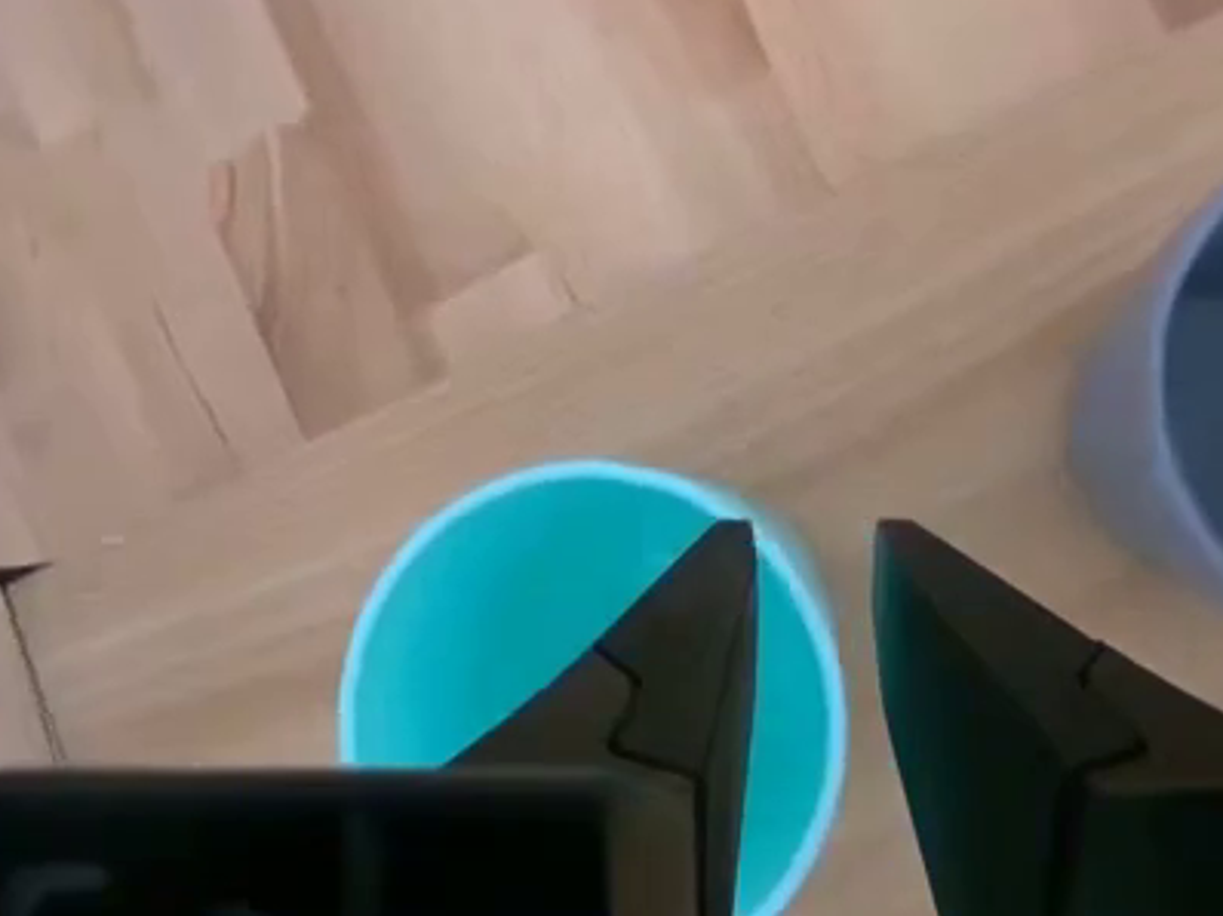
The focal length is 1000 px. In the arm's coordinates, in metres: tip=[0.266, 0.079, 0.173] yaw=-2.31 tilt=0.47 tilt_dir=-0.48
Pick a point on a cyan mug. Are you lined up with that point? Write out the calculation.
Cyan mug: at (474, 619)
Where the gripper would land: (857, 518)
Error right in the picture: about -0.074 m
Error up in the picture: about -0.018 m
Picture right, in the arm's axes = (cos(yaw), sin(yaw)) = (cos(-2.31), sin(-2.31)) = (-0.674, -0.739)
Picture up, in the arm's axes = (-sin(yaw), cos(yaw)) = (0.739, -0.674)
Move = error right * picture right + error up * picture up = -0.074 * (-0.674, -0.739) + (-0.018) * (0.739, -0.674) = (0.037, 0.067) m
New position = tip + move = (0.266, 0.079) + (0.037, 0.067) = (0.303, 0.146) m
Distance to move = sqrt(0.037^2 + 0.067^2) = 0.077 m
Lined up (within 0.02 m)? 0.077 >= 0.02, so no
